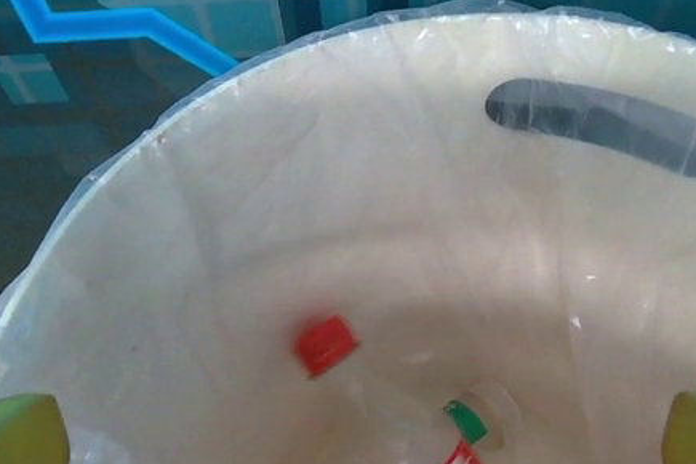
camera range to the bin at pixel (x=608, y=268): 269 millimetres
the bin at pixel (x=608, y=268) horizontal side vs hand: Right
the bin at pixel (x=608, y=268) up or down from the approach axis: Down
